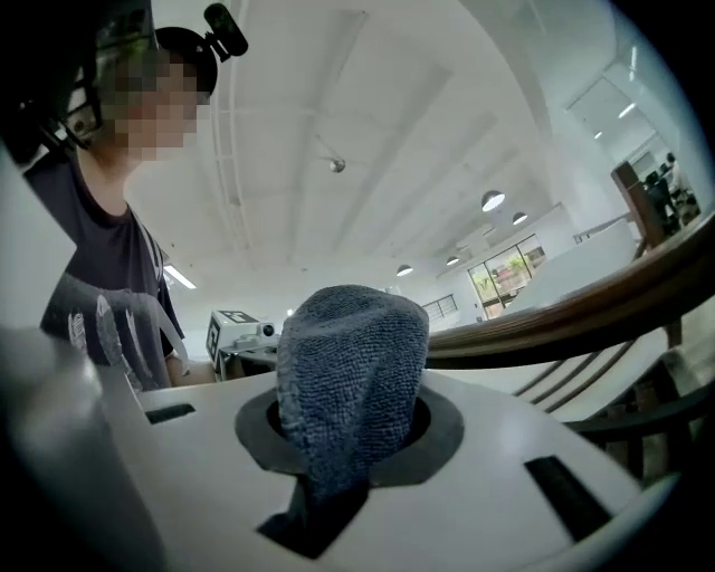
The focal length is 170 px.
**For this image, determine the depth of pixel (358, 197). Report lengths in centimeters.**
About 318.4 cm

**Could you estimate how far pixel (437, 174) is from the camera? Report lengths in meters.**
About 2.971 m

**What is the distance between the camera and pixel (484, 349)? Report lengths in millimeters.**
About 214 mm

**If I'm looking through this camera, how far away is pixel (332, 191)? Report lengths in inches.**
About 114.6 in

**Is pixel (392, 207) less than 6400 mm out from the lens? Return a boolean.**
True

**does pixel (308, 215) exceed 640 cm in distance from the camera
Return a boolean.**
False

